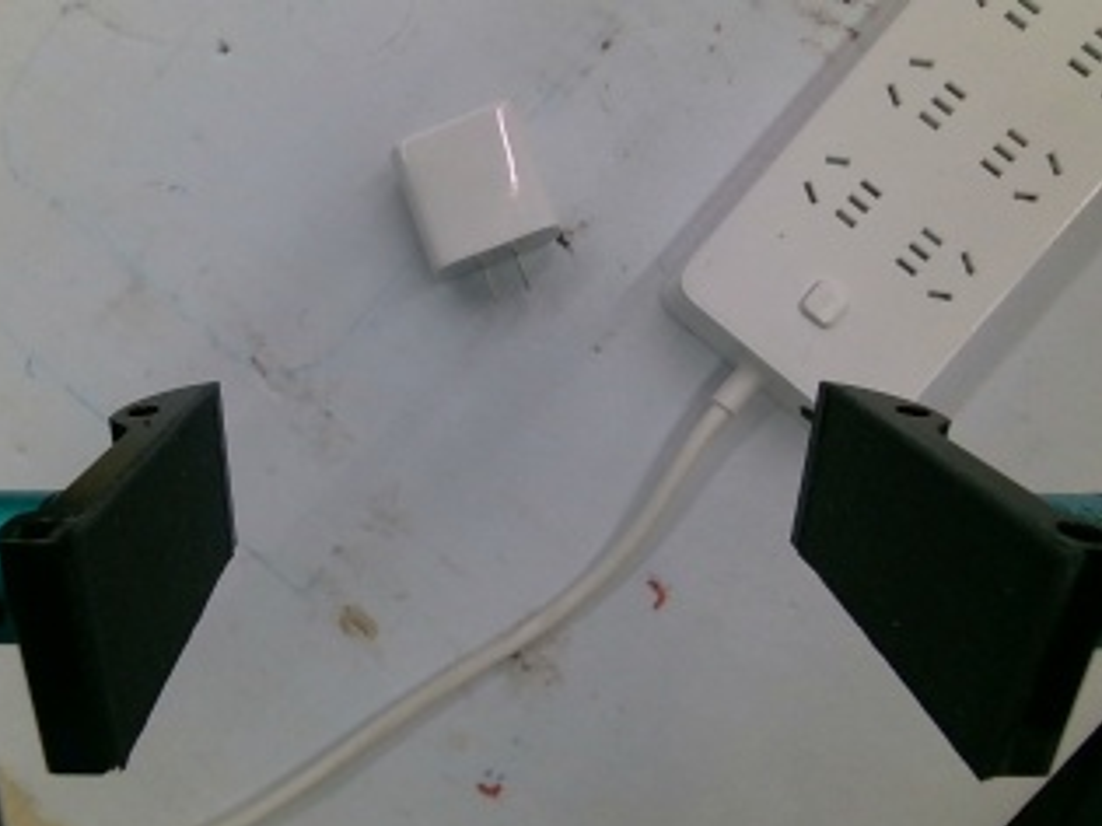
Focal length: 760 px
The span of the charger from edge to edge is 4.5cm.
